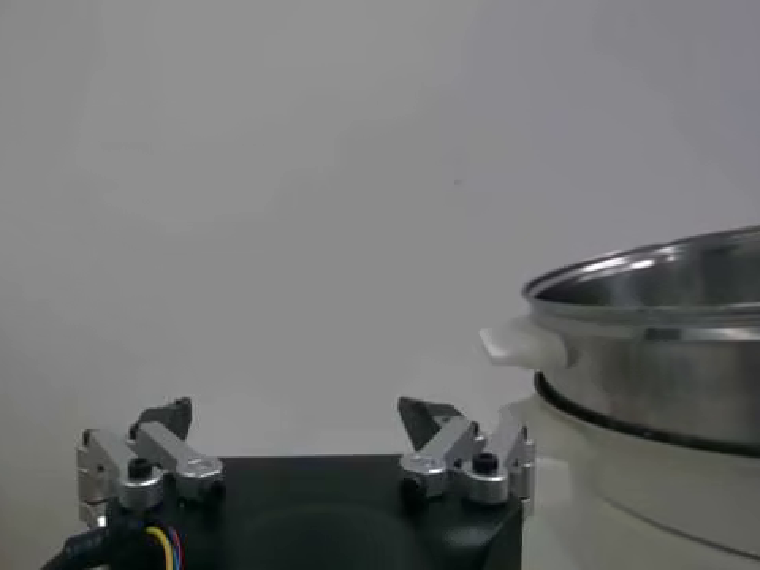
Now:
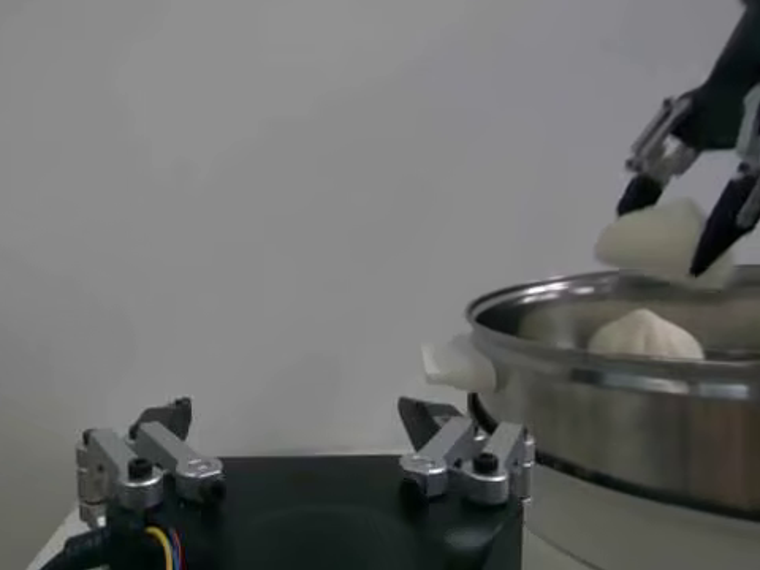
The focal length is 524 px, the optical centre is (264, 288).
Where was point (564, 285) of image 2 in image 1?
[624, 260]
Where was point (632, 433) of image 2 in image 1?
[726, 389]
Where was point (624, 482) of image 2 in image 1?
[724, 444]
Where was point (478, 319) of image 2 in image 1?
[539, 296]
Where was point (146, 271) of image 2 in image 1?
[187, 292]
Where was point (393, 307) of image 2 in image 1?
[438, 306]
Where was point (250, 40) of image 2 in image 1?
[270, 56]
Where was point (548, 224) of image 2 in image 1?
[590, 204]
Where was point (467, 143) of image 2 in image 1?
[497, 132]
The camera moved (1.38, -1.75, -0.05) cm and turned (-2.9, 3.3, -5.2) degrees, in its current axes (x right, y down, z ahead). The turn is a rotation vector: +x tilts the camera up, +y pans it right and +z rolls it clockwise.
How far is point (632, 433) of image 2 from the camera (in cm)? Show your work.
Match in image 1: (726, 389)
Lens distortion: small
Without the rotation = (726, 389) rotated by (2.9, -3.3, 5.2) degrees = (662, 395)
Disparity in y = 395 - 433 = -38 px
Pixels from centre = 395 - 288 = 107 px
Depth = (focal length * move down - pixels from centre * move ahead) / disparity = (524 * (-1.75) - 107 * (-0.05)) / (-38) = (-917 - (-5.35)) / (-38) = -911.65 / (-38) = 24.0 cm
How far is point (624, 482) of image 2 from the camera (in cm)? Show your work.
Match in image 1: (724, 444)
Lens distortion: small
Without the rotation = (724, 444) rotated by (2.9, -3.3, 5.2) degrees = (653, 446)
Disparity in y = 446 - 482 = -36 px
Pixels from centre = 446 - 288 = 158 px
Depth = (focal length * move down - pixels from centre * move ahead) / disparity = (524 * (-1.75) - 158 * (-0.05)) / (-36) = (-917 - (-7.9)) / (-36) = -909.1 / (-36) = 25.3 cm
